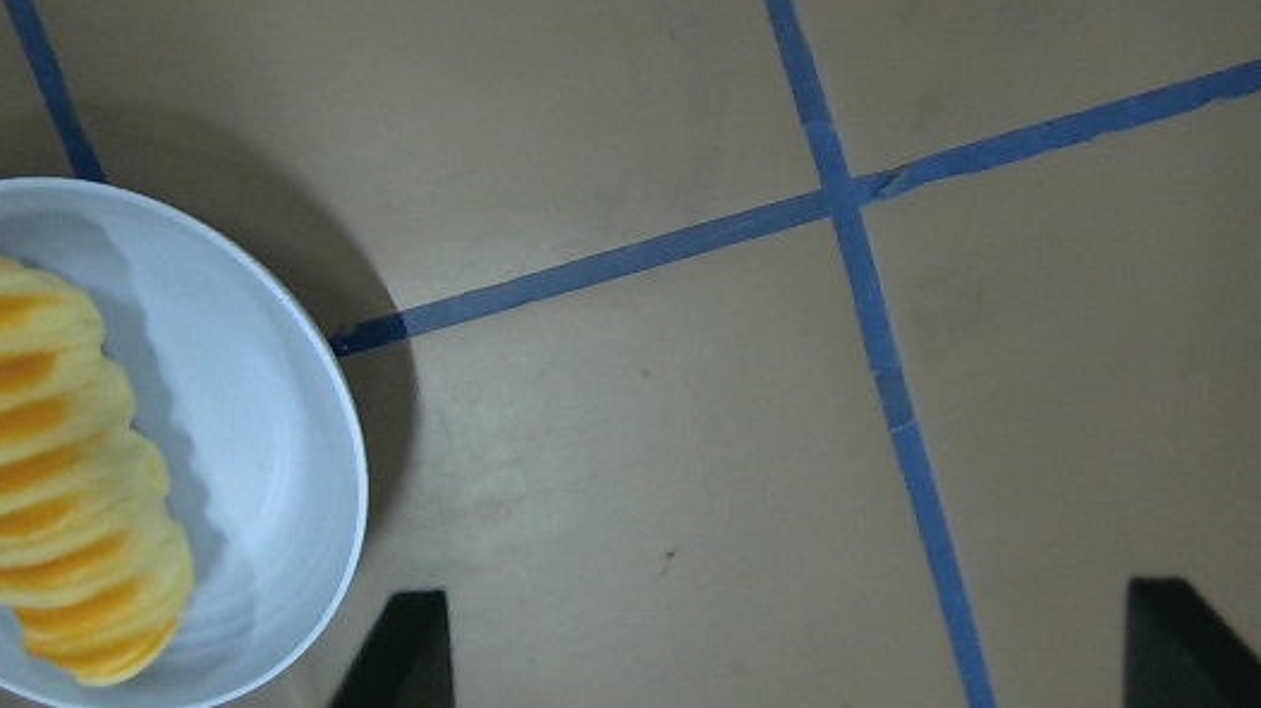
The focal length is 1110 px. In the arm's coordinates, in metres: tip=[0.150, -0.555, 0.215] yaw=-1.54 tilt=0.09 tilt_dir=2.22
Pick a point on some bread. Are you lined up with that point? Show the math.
Bread: at (84, 556)
Going straight down, the gripper lands at: (781, 273)
Gap right in the picture ≈ -0.235 m
Gap up in the picture ≈ -0.087 m
Picture right, in the arm's axes = (cos(yaw), sin(yaw)) = (cos(-1.54), sin(-1.54)) = (0.031, -1.000)
Picture up, in the arm's axes = (-sin(yaw), cos(yaw)) = (1.000, 0.031)
Move = gap right * picture right + gap up * picture up = -0.235 * (0.031, -1.000) + (-0.087) * (1.000, 0.031) = (-0.094, 0.232) m
Goal = tip + move = (0.150, -0.555) + (-0.094, 0.232) = (0.056, -0.323) m
Length of the move = sqrt((-0.094)^2 + 0.232^2) = 0.250 m
Lined up (within 0.02 m)? 0.250 >= 0.02, so no
